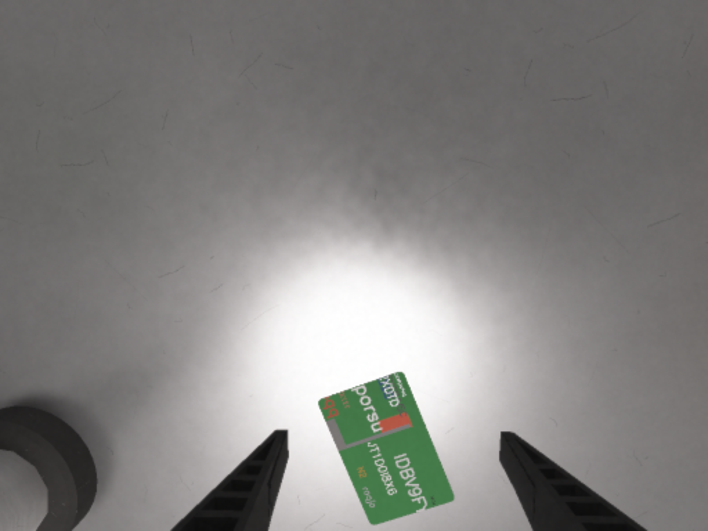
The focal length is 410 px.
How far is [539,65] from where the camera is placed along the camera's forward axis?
20.7 centimetres

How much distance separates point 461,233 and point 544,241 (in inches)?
1.71

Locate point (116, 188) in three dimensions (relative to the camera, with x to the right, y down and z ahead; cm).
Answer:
(-13.3, -4.3, 23.2)

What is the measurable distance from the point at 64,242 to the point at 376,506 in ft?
0.79

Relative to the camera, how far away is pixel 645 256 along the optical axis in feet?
0.71

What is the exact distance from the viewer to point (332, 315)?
0.23m

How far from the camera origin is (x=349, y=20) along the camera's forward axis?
21.0cm

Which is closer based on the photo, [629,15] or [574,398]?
[629,15]

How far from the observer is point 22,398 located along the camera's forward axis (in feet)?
0.84

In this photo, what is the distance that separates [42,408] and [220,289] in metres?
0.14

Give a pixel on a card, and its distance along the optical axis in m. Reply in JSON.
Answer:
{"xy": [386, 448], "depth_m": 0.242}

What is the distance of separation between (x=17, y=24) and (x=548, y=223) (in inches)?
11.94

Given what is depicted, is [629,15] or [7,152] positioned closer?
[629,15]

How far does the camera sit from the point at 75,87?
0.741ft

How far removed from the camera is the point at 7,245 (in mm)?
242

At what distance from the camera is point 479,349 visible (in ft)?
0.76

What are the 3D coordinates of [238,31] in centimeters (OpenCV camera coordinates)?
(-6.0, -12.2, 21.5)
